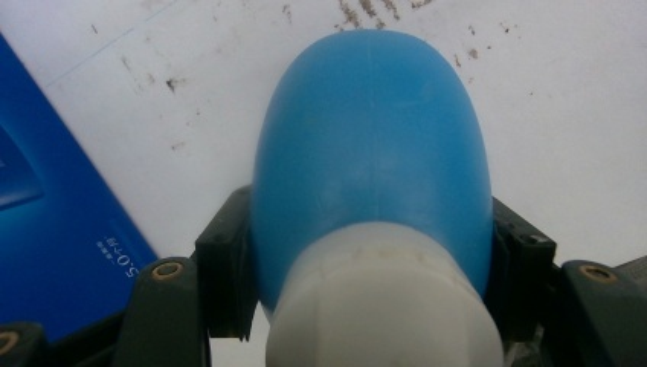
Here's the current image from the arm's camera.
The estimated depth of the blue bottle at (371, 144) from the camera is 2.9 inches.
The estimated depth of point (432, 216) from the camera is 2.8 inches.
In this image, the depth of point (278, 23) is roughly 8.1 inches.
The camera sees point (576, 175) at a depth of 8.7 inches.
